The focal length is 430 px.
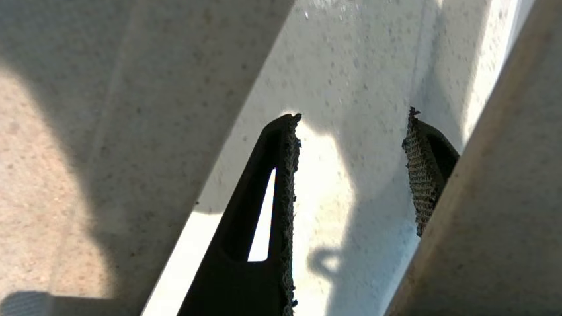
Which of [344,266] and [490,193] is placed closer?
[490,193]

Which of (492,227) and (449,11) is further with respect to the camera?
(449,11)

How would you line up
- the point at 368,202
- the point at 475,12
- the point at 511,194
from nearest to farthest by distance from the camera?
the point at 511,194 < the point at 475,12 < the point at 368,202

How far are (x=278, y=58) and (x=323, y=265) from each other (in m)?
0.161

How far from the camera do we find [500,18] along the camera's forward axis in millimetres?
233

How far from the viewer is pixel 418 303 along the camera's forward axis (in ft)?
0.211

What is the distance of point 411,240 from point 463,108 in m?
0.113

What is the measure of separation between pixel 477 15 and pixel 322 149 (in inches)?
4.76

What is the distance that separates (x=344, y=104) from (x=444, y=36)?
7.3 centimetres

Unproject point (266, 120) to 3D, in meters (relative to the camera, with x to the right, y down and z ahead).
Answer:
(-0.008, -0.022, 0.253)

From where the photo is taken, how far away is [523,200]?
0.052m

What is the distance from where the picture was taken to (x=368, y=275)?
0.330m

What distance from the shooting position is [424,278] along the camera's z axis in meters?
0.062

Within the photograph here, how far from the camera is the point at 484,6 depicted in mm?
233

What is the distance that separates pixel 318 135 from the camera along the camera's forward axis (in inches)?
10.46

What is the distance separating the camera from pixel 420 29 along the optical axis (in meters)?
0.247

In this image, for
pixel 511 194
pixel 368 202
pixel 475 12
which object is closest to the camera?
pixel 511 194

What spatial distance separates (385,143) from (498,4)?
10.6cm

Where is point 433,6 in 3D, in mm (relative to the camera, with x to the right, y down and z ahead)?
(89, -89, 242)

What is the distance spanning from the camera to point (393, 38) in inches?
9.72

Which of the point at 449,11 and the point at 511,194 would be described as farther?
the point at 449,11

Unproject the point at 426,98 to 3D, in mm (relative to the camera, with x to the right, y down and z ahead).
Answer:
(94, -38, 267)
